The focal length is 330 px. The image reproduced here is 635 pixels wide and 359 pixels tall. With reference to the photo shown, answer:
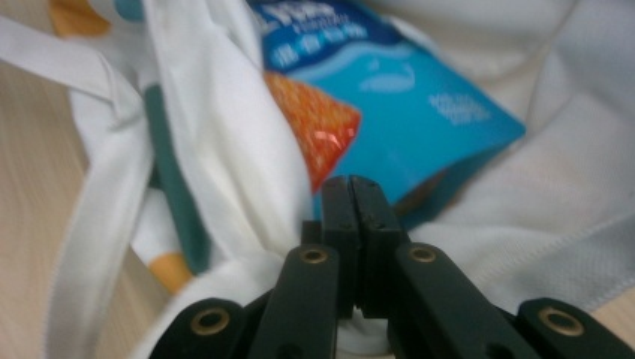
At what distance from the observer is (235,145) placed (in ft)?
0.376

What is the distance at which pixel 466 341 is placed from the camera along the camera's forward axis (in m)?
0.047

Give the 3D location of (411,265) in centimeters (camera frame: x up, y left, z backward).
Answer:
(-1.7, -1.9, -6.5)

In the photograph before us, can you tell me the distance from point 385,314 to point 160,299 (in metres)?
0.159

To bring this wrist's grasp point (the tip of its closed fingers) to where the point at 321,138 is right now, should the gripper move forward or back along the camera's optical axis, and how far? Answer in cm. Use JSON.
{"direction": "forward", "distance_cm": 3.6}

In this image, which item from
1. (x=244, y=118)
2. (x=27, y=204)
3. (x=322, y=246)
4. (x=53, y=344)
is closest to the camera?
(x=322, y=246)

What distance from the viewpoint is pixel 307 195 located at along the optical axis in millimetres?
115

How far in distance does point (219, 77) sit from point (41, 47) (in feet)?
0.401

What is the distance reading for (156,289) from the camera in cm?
19.0

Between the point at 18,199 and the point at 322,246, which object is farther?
the point at 18,199

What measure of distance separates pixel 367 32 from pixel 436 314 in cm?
17.6

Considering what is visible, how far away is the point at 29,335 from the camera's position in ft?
0.564

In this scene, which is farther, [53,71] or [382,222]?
[53,71]

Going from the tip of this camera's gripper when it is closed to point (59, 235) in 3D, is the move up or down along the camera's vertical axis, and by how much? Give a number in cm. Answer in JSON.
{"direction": "down", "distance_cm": 2.8}

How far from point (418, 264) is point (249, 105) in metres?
0.087

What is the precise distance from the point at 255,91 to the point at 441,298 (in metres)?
0.101

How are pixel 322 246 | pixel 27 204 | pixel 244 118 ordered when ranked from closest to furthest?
pixel 322 246 → pixel 244 118 → pixel 27 204

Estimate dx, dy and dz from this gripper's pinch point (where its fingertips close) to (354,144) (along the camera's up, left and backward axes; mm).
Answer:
(22, -8, -37)

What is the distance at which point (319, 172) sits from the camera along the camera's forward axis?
0.141m

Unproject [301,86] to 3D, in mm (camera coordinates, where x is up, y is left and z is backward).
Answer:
(46, 7, -161)

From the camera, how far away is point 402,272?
0.064 metres

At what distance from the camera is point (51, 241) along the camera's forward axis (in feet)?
0.644

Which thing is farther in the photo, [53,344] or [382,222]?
[53,344]

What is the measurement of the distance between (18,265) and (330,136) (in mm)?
196

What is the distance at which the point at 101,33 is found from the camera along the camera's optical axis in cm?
19.1

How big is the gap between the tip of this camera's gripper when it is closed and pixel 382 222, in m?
0.034

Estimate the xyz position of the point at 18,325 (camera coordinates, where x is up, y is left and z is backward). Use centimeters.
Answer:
(-7.8, 16.0, -17.4)
